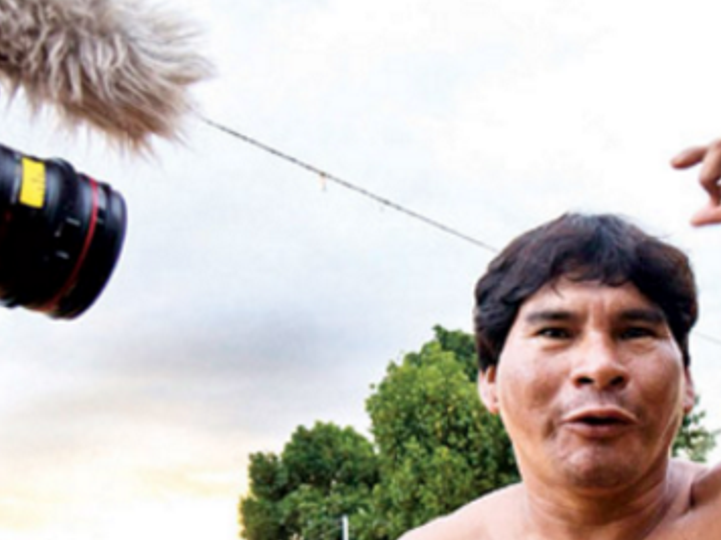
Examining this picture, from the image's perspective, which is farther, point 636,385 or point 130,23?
point 636,385

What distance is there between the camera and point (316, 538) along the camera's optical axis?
38696 millimetres

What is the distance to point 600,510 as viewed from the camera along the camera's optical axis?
6.37 ft

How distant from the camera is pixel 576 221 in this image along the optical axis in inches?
85.4

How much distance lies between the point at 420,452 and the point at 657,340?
2272cm

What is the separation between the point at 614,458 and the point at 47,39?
1189 millimetres

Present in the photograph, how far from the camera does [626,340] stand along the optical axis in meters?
1.92

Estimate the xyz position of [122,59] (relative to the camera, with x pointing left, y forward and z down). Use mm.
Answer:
(330, 1427, -292)

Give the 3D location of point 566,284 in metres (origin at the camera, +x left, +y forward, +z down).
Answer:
(-0.42, 2.01, 0.03)

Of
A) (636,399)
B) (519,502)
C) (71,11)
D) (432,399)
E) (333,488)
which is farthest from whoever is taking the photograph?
(333,488)

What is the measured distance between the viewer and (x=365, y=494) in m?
39.0

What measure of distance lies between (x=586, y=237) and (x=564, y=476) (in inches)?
20.2

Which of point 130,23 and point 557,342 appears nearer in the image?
point 130,23

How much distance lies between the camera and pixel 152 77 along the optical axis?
1.46 meters

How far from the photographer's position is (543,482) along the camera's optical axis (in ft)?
6.54

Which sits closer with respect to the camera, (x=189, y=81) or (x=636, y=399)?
(x=189, y=81)

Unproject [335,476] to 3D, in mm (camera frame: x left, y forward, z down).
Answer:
(1025, 41278, 8544)

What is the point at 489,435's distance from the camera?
23146 mm

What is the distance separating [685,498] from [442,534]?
1.85 feet

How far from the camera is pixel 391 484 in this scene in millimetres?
24773

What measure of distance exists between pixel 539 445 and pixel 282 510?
3907 cm

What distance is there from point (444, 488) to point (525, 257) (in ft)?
71.2

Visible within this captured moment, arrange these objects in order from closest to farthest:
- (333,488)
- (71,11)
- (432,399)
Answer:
(71,11), (432,399), (333,488)
